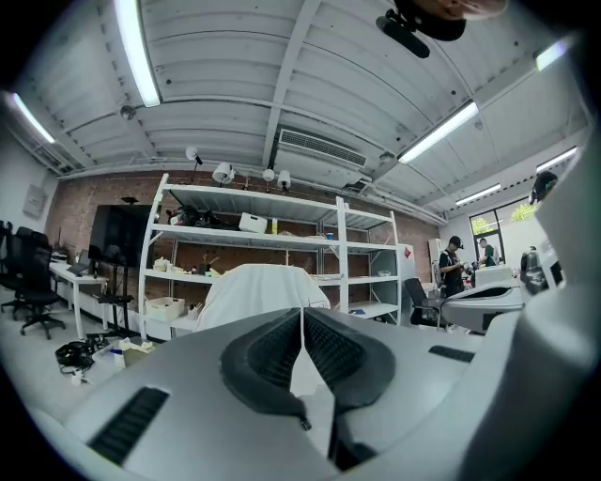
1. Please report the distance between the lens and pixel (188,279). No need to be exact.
Around 0.95 m.
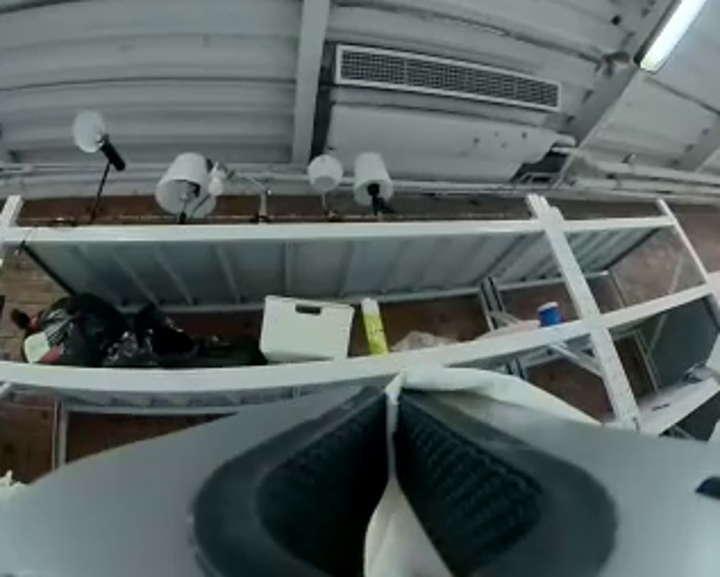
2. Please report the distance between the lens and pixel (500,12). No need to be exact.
Around 1.12 m.
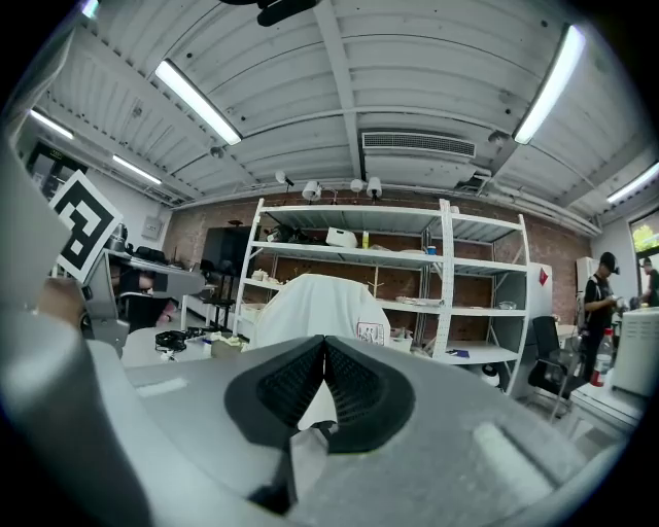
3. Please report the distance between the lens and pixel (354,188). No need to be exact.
Around 1.49 m.
